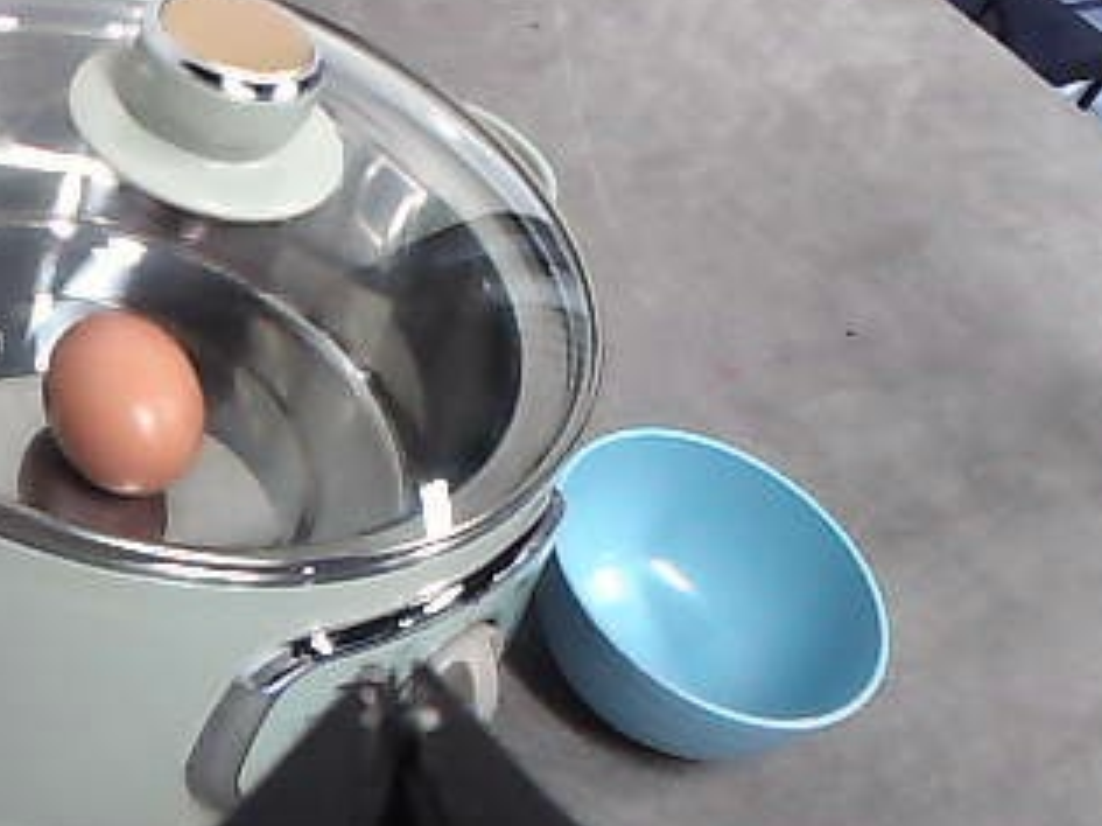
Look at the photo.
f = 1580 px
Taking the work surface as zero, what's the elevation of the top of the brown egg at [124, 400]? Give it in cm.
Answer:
8.9 centimeters
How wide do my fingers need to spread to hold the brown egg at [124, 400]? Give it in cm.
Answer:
4.2 centimeters
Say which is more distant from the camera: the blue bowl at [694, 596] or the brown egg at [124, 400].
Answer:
The blue bowl
